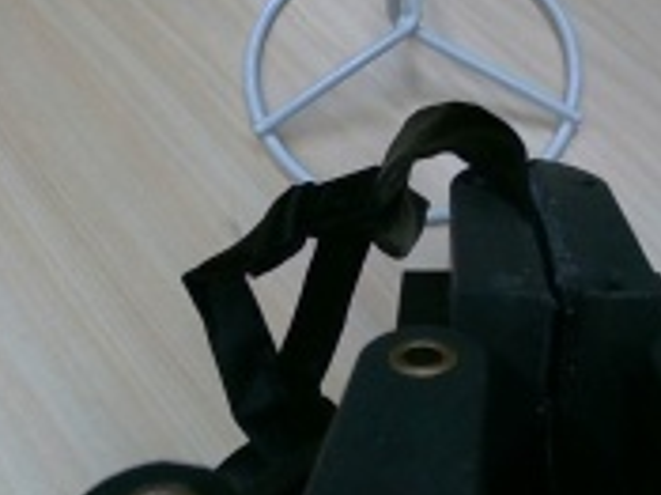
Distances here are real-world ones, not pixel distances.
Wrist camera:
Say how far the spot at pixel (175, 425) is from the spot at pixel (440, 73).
about 16.6 cm
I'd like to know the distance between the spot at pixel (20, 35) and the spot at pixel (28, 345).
about 13.2 cm
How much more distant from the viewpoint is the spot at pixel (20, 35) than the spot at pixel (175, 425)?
about 6.4 cm
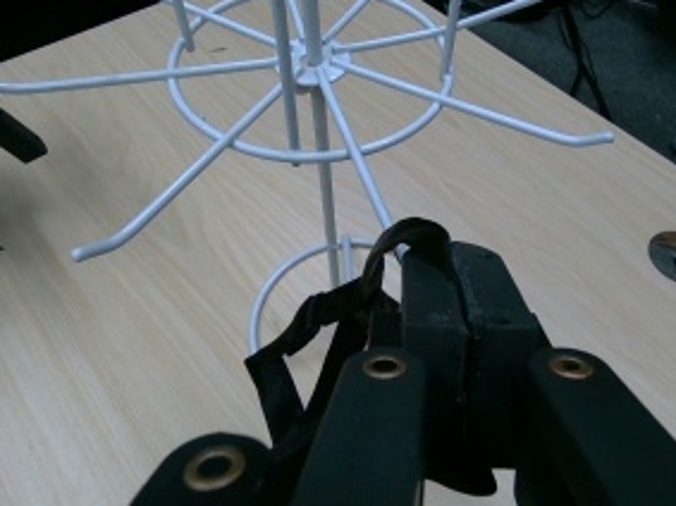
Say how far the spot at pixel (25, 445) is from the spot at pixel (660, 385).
about 39.1 cm
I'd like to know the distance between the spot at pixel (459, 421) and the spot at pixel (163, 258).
about 34.3 cm
